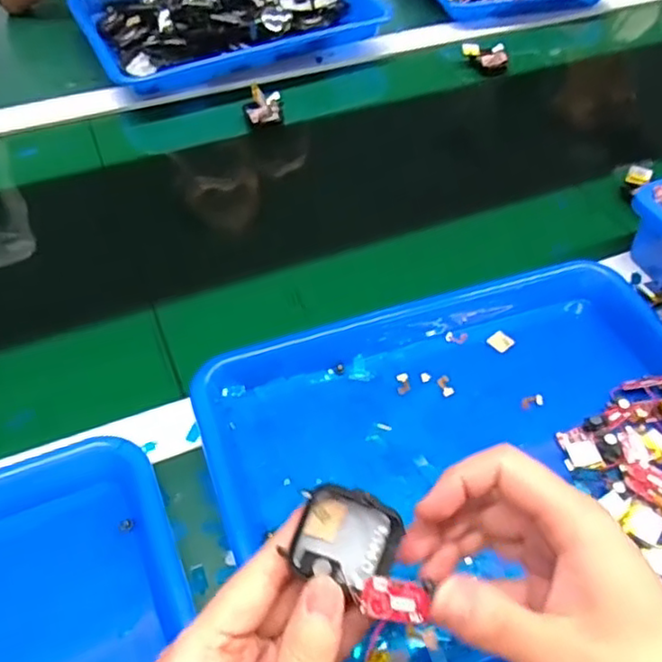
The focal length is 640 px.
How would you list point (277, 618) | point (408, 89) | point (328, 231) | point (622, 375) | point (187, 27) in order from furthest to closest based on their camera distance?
point (328, 231) > point (408, 89) > point (187, 27) > point (622, 375) > point (277, 618)

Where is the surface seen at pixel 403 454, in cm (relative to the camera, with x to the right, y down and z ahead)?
(4.7, 7.9, 40.8)

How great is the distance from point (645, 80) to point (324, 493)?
1.81 m

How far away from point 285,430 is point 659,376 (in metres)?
0.26

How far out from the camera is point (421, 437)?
0.42 meters

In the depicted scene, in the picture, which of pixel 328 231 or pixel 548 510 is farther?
pixel 328 231

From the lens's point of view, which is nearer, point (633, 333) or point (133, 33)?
point (633, 333)

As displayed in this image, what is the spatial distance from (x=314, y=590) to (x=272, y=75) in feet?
2.05

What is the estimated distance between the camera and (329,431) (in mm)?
418

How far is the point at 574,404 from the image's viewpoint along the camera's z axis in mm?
433

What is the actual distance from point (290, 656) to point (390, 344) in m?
0.27

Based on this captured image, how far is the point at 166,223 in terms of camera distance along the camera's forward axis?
1461 mm

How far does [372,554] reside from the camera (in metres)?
0.26

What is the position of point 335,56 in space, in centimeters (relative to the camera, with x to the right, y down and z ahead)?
(0.6, -32.3, 77.0)

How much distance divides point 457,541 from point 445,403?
0.16 m

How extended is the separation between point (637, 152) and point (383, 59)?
0.79 metres

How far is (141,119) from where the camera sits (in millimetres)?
711

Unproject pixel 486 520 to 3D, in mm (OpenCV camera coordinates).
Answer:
(70, 85, 282)

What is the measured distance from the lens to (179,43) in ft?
2.33

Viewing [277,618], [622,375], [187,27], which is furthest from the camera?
[187,27]

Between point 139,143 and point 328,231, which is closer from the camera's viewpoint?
point 139,143

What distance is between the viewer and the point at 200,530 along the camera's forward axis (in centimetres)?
38.5

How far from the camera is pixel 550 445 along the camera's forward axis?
0.41m
